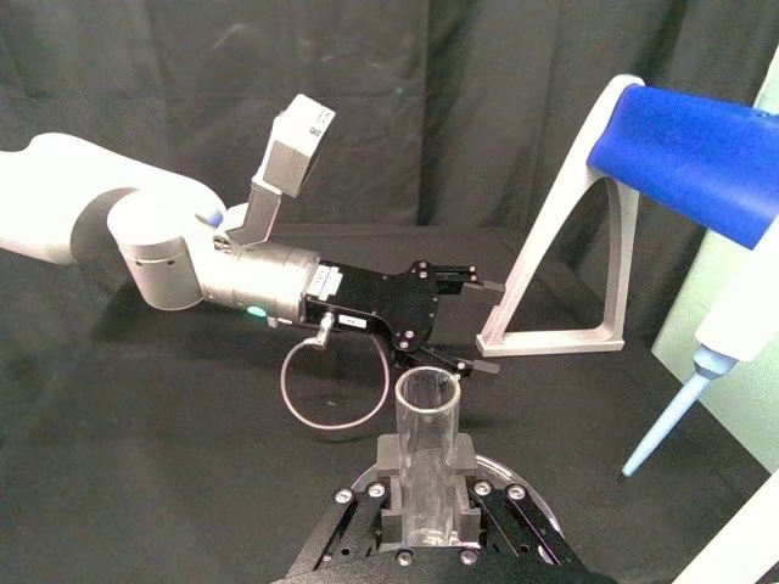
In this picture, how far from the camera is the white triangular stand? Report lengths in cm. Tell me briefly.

Close to 42.4 cm.

